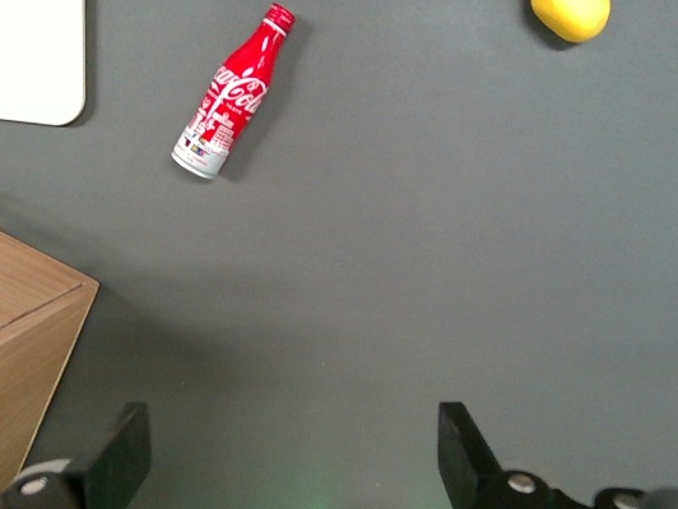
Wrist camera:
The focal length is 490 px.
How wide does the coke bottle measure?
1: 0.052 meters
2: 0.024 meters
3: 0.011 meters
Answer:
1
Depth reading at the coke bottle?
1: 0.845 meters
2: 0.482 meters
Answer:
2
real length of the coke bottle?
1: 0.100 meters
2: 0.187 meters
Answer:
2
